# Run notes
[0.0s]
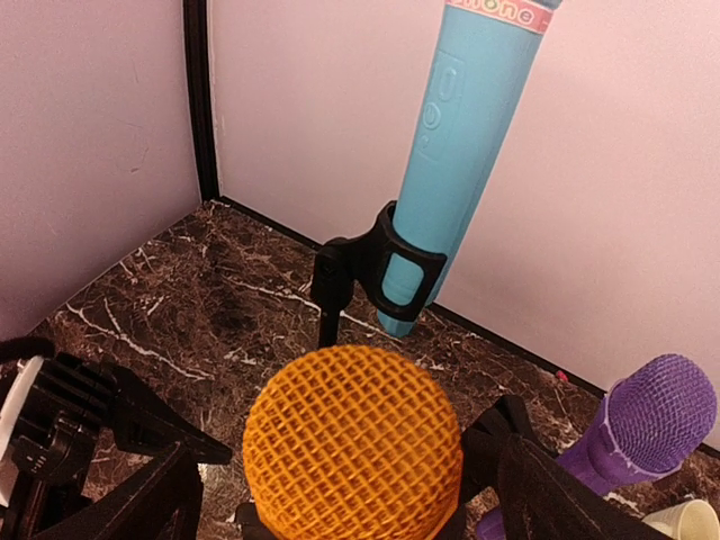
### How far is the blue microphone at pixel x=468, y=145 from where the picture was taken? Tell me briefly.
Somewhere near 0.125 m.

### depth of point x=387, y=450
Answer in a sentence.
It's roughly 0.076 m from the lens.

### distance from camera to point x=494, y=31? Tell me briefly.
About 0.095 m from the camera.

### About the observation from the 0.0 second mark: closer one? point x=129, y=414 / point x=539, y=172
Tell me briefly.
Point x=129, y=414, I think.

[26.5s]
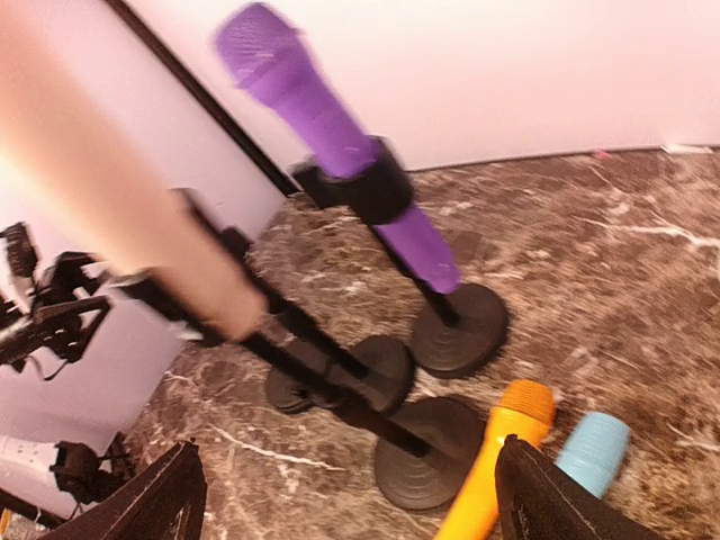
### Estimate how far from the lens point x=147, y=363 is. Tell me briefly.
About 0.755 m from the camera.

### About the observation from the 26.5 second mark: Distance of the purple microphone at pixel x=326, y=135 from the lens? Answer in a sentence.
Its depth is about 0.204 m.

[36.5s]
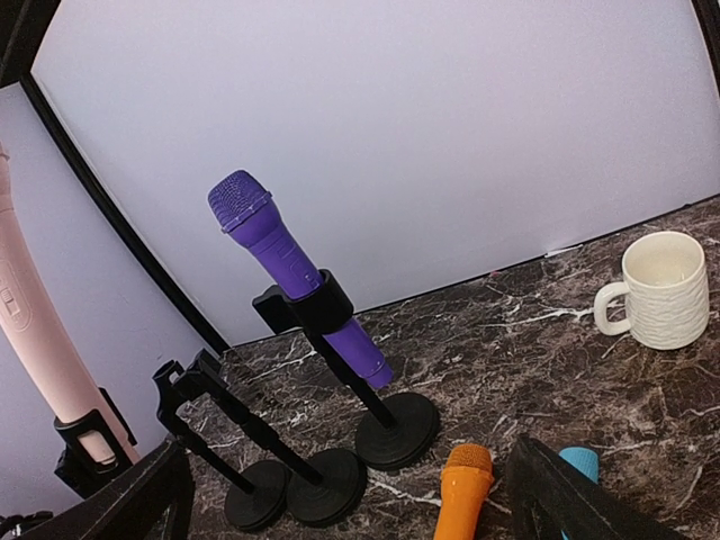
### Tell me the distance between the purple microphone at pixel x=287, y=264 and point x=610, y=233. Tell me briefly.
Looks like 0.514 m.

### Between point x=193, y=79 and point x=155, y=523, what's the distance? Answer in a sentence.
I'd say 0.695 m.

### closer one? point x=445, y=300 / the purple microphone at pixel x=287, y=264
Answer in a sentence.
Pretty sure it's the purple microphone at pixel x=287, y=264.

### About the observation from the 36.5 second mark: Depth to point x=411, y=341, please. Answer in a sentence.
It's roughly 0.578 m from the lens.

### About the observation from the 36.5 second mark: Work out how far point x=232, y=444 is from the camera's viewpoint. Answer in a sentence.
Its depth is about 0.593 m.

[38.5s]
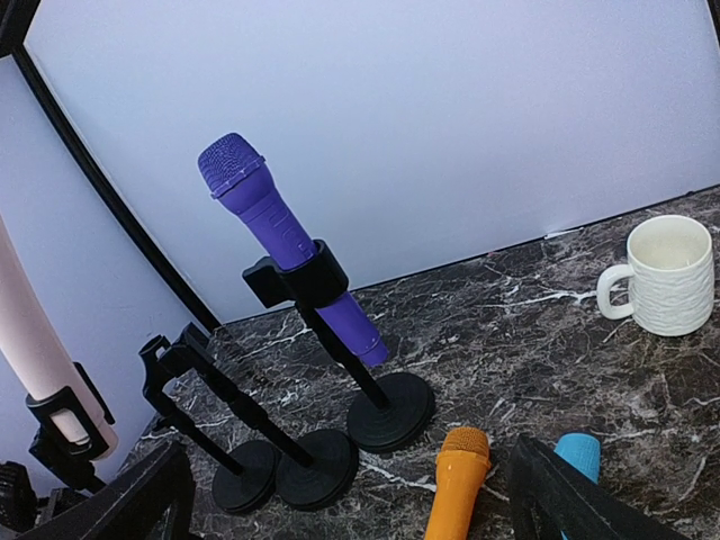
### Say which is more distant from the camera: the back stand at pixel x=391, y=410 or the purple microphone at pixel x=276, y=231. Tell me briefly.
Farther: the back stand

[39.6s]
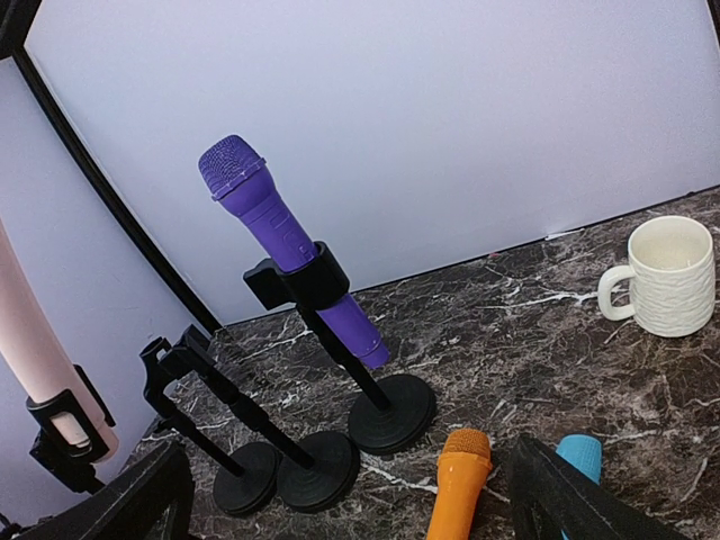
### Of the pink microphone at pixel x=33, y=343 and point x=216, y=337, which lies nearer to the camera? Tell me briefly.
Going with the pink microphone at pixel x=33, y=343.

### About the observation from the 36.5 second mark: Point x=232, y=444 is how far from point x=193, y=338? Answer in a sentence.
The distance is about 0.438 m.

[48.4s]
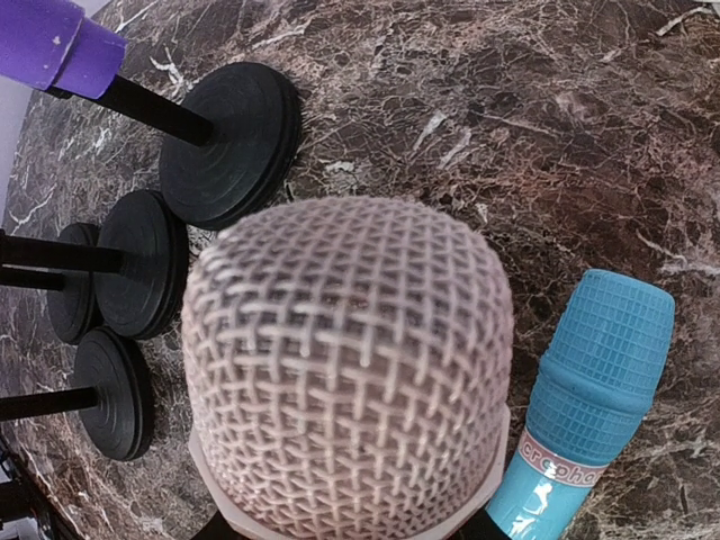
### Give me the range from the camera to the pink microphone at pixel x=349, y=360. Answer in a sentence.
I'd say 0.050 m.

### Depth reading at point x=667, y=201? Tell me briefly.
Depth: 0.122 m.

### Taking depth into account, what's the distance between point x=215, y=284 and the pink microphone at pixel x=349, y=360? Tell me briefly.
Around 0.025 m, point to point.

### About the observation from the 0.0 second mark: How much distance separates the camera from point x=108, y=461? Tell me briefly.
0.349 m or so.

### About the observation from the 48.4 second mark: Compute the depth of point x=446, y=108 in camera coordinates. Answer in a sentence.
Its depth is about 0.168 m.

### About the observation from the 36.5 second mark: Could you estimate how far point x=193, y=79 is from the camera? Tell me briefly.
Estimated at 0.590 m.

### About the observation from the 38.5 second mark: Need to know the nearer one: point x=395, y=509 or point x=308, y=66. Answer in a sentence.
Point x=395, y=509 sits closer.

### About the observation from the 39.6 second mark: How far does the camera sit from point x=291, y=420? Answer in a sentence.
The camera is 0.516 m from point x=291, y=420.

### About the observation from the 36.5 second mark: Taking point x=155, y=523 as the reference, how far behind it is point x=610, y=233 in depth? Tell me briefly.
Estimated 0.443 m.

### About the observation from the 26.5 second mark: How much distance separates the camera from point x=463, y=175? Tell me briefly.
About 0.560 m.

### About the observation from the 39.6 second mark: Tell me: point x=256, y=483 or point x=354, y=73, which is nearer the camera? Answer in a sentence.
Point x=256, y=483 is closer to the camera.

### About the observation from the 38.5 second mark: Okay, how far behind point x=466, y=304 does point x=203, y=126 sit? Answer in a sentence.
Depth difference is 0.120 m.

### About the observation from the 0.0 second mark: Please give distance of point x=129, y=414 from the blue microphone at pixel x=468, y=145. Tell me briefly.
Just about 0.202 m.

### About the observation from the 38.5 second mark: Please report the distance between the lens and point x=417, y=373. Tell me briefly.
0.462 m, roughly.

